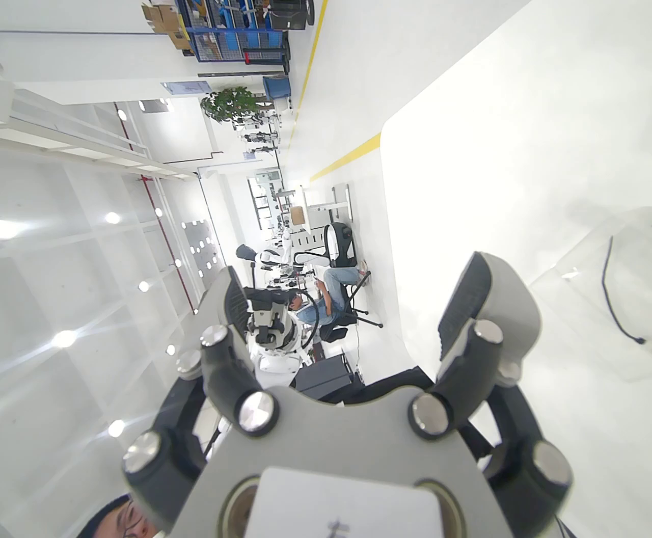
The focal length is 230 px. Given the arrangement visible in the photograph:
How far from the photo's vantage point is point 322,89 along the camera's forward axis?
9.729 ft

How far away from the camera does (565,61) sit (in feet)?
0.63

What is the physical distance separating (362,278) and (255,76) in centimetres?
462.5

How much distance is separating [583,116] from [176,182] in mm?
7942

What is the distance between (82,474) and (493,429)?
5.69m

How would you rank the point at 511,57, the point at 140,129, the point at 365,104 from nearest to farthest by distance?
1. the point at 511,57
2. the point at 365,104
3. the point at 140,129

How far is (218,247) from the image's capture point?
21.552 feet

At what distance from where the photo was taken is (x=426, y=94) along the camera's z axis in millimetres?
355

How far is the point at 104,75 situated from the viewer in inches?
141.53

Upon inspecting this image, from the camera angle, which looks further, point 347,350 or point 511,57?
point 347,350

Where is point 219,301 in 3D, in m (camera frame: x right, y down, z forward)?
(-0.054, 0.022, 0.097)

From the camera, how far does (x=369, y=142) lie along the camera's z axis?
2060 millimetres

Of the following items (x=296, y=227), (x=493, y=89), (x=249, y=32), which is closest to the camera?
(x=493, y=89)

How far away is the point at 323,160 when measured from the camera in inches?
144.61

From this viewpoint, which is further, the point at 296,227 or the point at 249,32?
the point at 249,32

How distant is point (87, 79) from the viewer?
3534mm

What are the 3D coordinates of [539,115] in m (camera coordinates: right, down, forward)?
(0.185, -0.130, 0.218)

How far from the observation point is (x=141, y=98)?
417.8 centimetres

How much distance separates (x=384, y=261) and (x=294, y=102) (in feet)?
14.06

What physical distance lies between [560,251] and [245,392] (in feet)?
0.96

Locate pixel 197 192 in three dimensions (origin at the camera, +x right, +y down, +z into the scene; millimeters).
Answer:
(-4158, -1662, 6364)

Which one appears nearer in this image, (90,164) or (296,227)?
(296,227)

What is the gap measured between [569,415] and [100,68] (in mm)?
6114
